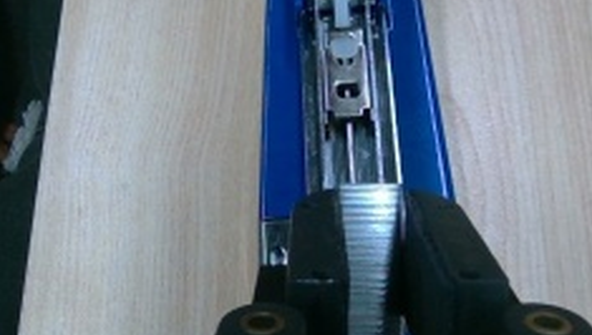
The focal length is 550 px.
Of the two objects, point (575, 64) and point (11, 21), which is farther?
point (11, 21)

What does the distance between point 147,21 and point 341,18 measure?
7.8 centimetres

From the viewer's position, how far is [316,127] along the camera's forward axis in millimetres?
149

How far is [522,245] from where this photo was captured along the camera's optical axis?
15.6 centimetres

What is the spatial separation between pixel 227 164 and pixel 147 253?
37 millimetres

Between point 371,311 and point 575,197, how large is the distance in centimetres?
9.3

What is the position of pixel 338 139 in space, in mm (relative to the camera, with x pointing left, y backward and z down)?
(-12, -145, -7)

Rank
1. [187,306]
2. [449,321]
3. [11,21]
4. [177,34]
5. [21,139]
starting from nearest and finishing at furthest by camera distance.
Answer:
1. [449,321]
2. [187,306]
3. [177,34]
4. [21,139]
5. [11,21]

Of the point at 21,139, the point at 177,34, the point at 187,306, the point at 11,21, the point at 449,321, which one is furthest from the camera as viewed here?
the point at 11,21

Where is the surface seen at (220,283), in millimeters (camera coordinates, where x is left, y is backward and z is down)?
(23, -166, 35)

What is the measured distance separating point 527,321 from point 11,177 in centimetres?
24.1

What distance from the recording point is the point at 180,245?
0.559 ft

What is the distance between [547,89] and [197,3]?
11.9cm

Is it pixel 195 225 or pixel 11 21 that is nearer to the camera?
pixel 195 225

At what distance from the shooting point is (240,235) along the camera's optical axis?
0.554ft

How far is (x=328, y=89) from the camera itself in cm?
14.5

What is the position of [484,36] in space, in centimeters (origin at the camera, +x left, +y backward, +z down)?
(-6.1, -17.6, -4.2)

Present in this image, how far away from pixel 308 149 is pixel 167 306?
65 mm

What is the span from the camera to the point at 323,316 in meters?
0.075

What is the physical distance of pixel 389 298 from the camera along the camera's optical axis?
98 millimetres

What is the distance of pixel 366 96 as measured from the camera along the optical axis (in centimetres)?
14.3

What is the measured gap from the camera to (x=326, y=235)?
87mm

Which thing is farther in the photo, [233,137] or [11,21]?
[11,21]
